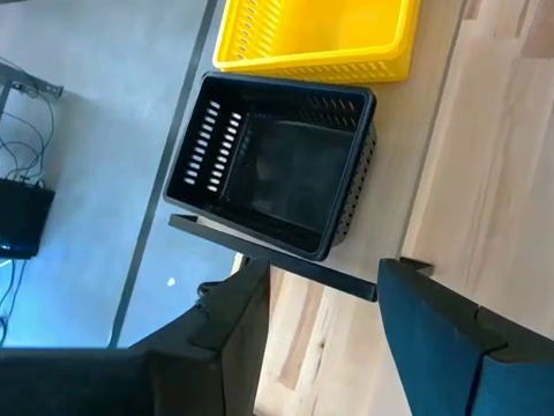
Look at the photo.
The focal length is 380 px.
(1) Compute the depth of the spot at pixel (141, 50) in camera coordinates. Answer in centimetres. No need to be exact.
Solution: 232 cm
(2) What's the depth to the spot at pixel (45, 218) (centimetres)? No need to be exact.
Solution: 273 cm
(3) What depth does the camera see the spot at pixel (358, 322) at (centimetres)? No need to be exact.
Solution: 42 cm
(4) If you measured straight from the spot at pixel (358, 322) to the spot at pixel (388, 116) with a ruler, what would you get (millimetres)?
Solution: 242 mm
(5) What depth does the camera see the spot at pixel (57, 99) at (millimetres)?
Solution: 2772 mm
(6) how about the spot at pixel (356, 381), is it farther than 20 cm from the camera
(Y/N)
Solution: Y
